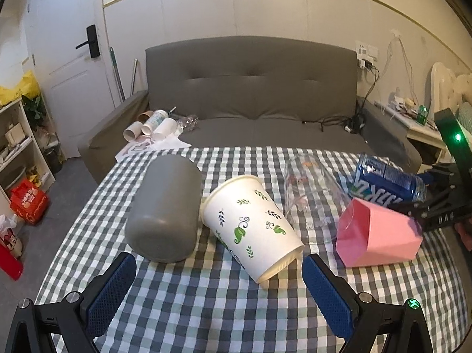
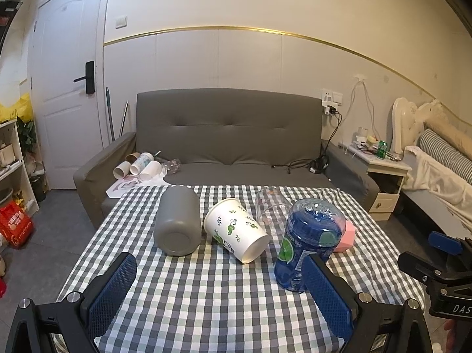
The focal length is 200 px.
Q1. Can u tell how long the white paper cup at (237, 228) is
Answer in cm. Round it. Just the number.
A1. 10

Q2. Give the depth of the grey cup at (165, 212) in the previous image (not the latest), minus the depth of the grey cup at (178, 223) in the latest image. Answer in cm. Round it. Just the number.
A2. -10

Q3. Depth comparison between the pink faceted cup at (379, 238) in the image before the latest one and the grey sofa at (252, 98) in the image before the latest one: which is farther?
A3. grey sofa

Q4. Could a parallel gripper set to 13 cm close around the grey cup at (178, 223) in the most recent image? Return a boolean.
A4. true

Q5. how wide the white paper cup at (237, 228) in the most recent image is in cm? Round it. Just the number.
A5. 6

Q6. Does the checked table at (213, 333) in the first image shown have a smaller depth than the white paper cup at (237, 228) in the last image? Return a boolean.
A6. true

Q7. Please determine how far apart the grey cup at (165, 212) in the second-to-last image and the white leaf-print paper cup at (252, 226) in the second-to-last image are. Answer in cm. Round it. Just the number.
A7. 7

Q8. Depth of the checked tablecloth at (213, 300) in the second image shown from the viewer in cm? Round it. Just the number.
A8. 23

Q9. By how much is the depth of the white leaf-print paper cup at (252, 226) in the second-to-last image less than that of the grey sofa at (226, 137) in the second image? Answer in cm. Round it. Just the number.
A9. 98

